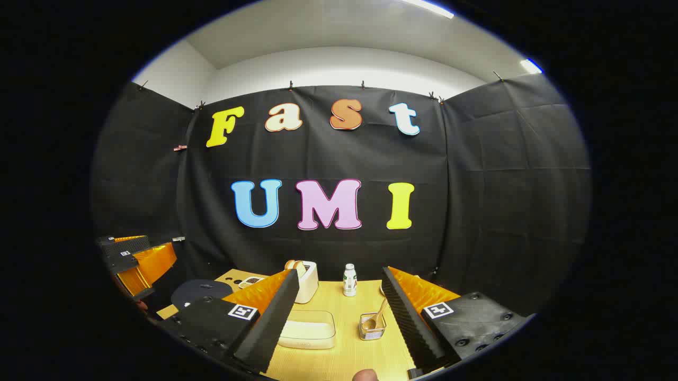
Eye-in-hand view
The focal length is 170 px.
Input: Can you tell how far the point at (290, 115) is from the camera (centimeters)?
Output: Close to 93 cm.
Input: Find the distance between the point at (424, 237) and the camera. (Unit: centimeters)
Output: Approximately 94 cm.
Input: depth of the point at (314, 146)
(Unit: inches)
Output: 37 in from the camera.
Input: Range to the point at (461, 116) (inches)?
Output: 34 in.
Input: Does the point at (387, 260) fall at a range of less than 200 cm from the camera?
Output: Yes.
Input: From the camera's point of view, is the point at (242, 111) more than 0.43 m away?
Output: Yes.
